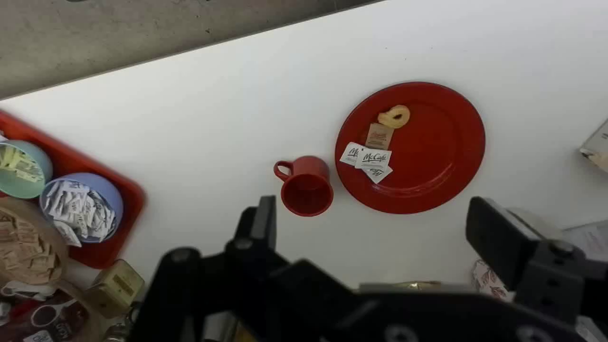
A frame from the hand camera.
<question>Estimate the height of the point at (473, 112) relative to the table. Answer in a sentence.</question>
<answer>Its height is 0.7 in.</answer>
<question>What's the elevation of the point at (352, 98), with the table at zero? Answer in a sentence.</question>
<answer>It's 0.0 in up.</answer>
